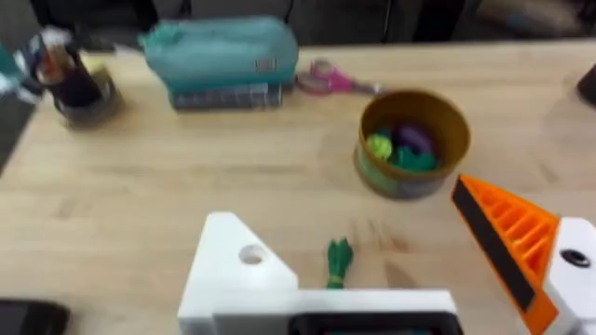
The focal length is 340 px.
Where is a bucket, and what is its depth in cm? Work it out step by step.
Position in the image: (416, 107)
Opposite edges: (403, 197), (422, 90)
Apparent span = sqrt((422 - 403)^2 + (197 - 90)^2) = 109 px
True span: about 14.9 cm
Distance from the camera = focal length * true span / apparent span = 340 * 14.9 / 109 = 46.5 cm
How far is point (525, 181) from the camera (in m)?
0.49
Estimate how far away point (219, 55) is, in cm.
52.0
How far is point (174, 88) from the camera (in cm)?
56.5
